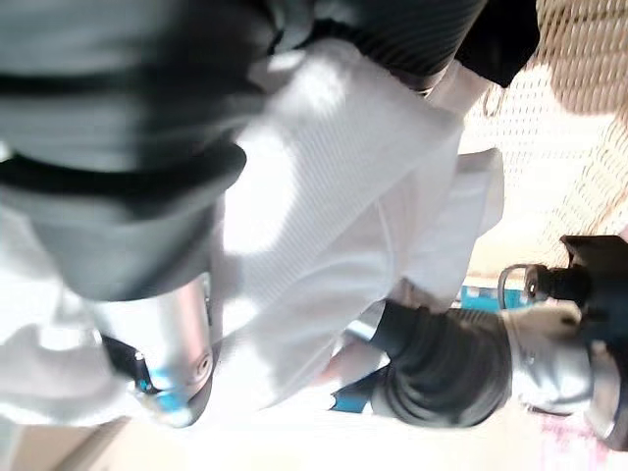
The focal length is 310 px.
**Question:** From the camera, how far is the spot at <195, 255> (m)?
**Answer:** 0.072 metres.

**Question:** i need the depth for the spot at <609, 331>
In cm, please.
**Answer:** 14.4 centimetres.

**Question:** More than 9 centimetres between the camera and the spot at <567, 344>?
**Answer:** Yep.

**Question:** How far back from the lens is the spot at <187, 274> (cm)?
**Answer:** 7.4 centimetres.

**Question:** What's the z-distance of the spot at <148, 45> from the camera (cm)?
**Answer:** 4.4 centimetres.

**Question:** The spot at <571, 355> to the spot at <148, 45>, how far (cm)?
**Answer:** 20.7 centimetres.

